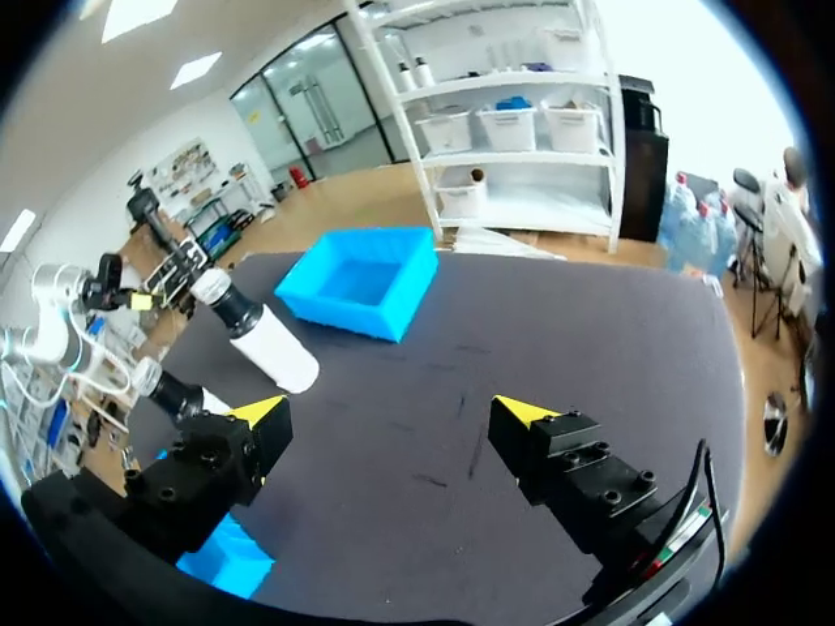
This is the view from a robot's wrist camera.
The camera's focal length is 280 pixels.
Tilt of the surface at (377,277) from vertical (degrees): 88
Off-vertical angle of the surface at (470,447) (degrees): 90
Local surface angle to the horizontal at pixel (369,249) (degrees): 83
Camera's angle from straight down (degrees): 44
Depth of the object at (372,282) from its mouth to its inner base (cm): 6.8
